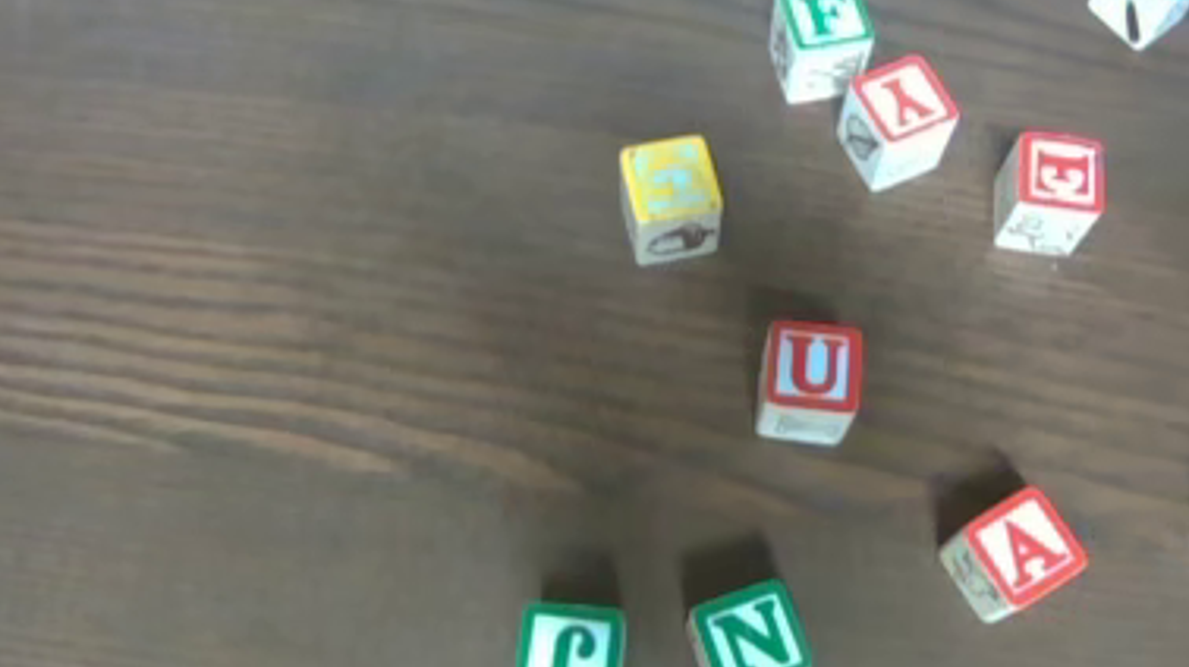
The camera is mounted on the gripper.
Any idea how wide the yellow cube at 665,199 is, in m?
Just about 0.032m.

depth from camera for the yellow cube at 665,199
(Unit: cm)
Roughly 34.8cm.

